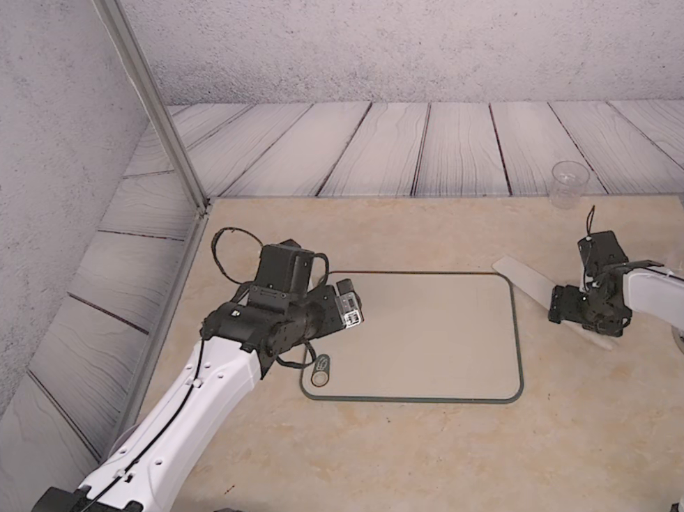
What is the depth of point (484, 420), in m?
0.896
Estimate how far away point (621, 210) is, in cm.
122.1
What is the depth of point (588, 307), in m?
0.872
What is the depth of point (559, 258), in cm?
111.9
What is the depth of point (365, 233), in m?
1.180
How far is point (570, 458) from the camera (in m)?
0.858
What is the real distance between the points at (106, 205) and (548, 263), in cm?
85.0
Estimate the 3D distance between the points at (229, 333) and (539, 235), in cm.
78.0
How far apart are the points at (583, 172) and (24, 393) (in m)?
1.084
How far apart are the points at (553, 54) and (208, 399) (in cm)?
84.8
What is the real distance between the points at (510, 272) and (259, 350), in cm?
65.5
